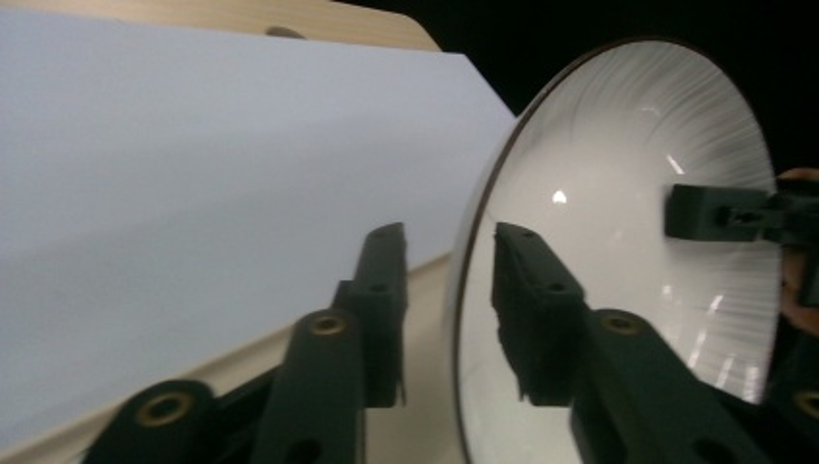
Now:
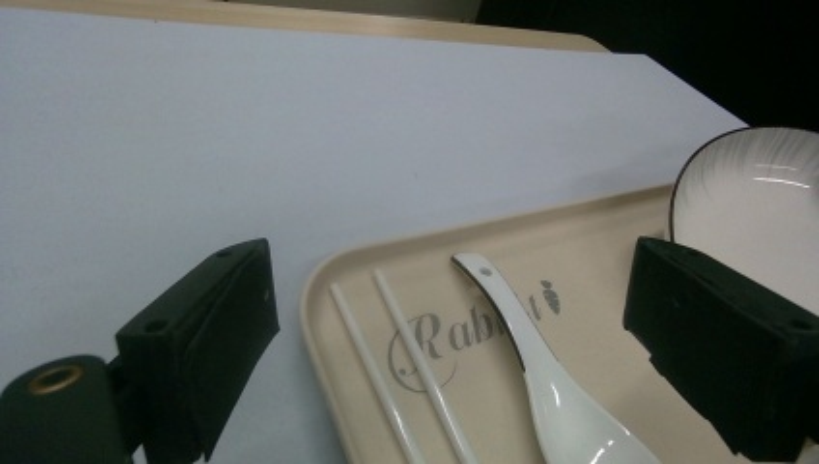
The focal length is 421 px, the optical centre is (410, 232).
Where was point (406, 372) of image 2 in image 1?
out of view
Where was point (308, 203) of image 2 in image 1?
out of view
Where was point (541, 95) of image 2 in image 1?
[320, 121]
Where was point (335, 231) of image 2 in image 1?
out of view
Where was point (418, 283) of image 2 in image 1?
out of view
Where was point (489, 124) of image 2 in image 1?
[227, 177]
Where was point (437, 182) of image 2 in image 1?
[102, 301]
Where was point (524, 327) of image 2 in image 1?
out of view
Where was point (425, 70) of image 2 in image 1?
[148, 82]
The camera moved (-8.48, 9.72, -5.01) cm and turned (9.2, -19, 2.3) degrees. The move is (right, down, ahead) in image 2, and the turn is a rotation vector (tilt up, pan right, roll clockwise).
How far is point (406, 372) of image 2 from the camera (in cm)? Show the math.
Same point in image 1: out of view, so can't triangulate
Depth by eye ≈ 16.5 cm
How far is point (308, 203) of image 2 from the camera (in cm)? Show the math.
Same point in image 1: out of view, so can't triangulate
Depth by eye ≈ 21.8 cm
